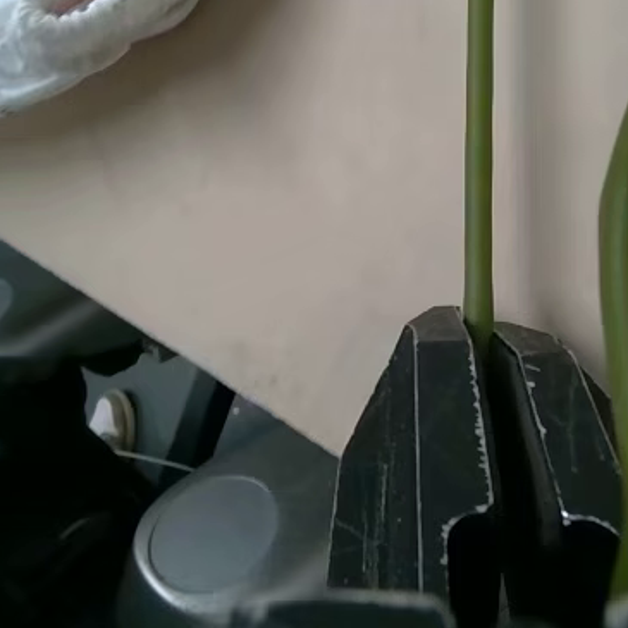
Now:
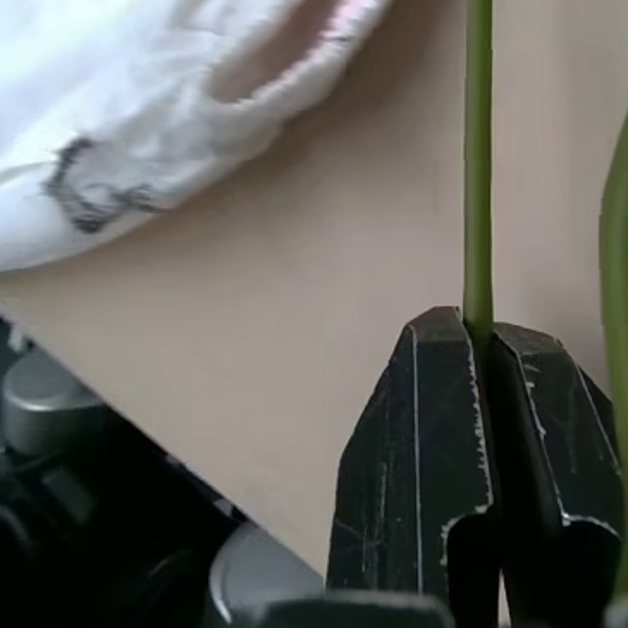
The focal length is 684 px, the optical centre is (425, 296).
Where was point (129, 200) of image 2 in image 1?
out of view
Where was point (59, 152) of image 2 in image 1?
out of view
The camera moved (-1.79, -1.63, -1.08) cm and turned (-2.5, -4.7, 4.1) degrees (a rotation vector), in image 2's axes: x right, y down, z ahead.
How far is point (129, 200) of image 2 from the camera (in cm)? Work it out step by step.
Same point in image 1: out of view, so can't triangulate
Depth by eye ~ 16.3 cm
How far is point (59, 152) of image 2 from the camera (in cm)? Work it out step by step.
Same point in image 1: out of view, so can't triangulate
Depth by eye ~ 16.2 cm
